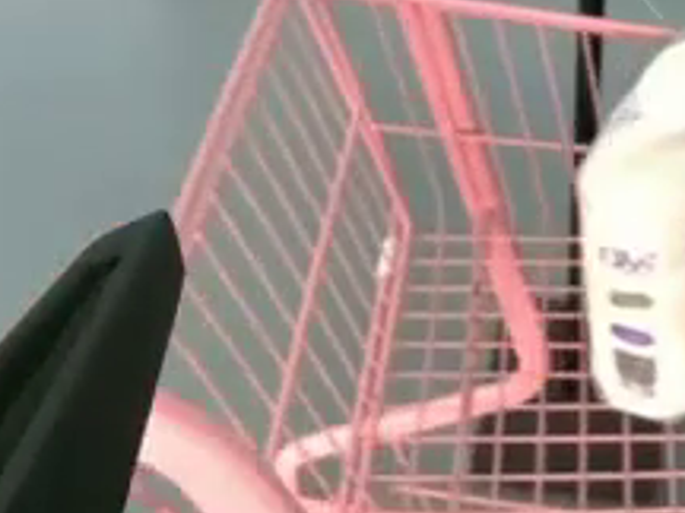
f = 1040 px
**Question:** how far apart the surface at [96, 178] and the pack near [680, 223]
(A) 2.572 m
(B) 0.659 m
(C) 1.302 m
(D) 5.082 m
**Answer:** C

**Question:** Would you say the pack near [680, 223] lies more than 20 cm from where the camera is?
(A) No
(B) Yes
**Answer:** B

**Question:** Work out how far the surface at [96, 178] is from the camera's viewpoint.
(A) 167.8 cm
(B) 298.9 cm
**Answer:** A

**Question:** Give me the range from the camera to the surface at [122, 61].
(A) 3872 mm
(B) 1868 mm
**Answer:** B

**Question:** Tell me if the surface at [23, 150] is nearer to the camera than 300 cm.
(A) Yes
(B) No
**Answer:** A

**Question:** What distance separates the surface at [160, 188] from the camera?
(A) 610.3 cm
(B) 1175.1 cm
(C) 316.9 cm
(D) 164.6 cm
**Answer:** D

